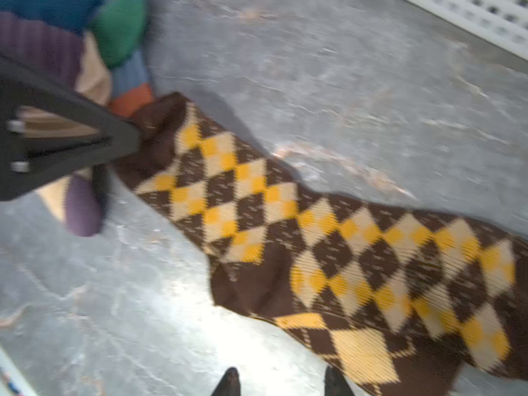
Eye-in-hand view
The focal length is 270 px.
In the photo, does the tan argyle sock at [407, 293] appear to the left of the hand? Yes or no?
no
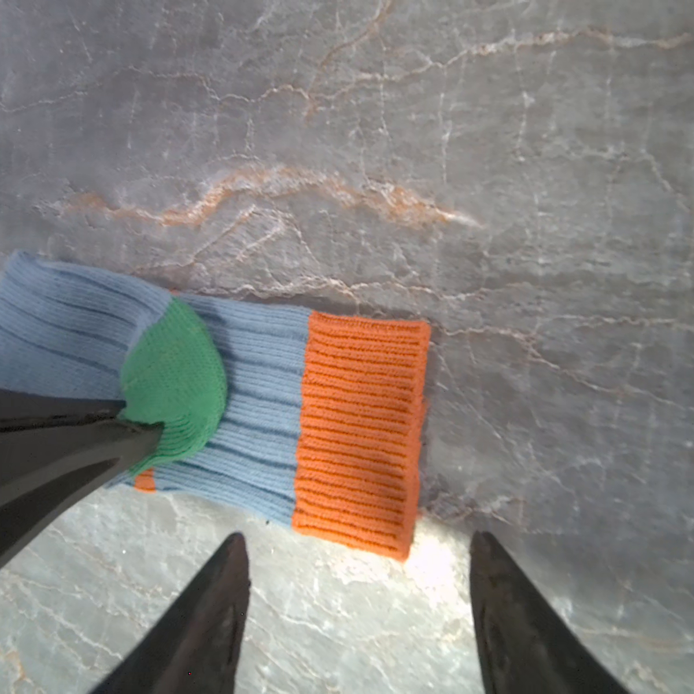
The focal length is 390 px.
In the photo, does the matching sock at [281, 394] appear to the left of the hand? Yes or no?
yes
